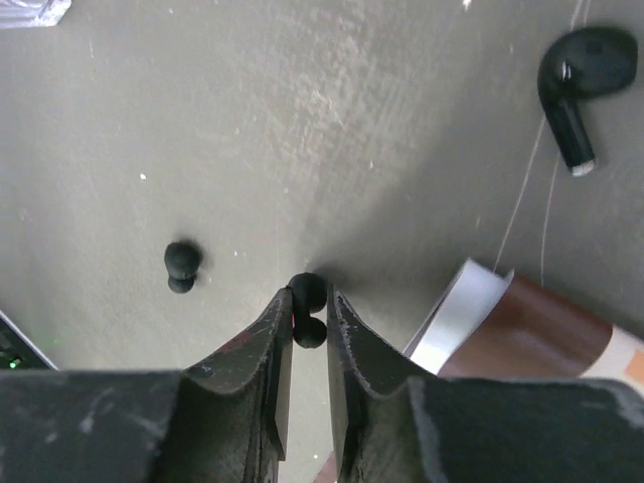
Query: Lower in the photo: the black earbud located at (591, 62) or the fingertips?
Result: The fingertips are lower in the photo.
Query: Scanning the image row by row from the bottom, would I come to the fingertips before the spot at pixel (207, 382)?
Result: No.
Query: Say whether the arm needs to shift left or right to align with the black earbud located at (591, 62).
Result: The answer is right.
